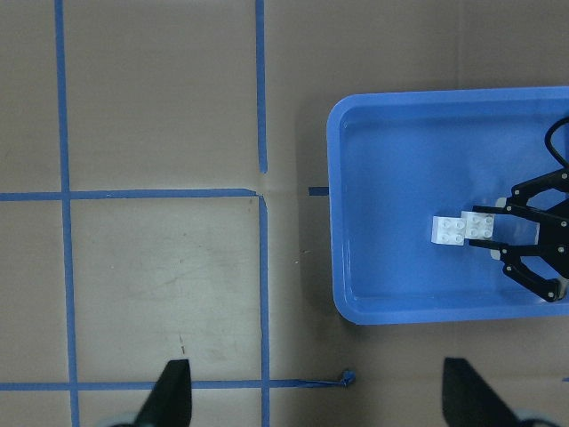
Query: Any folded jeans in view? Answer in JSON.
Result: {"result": false}
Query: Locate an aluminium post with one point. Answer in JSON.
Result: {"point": null}
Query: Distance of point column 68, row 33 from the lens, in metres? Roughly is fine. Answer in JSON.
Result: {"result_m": 0.50}
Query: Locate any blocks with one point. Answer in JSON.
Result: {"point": [451, 230]}
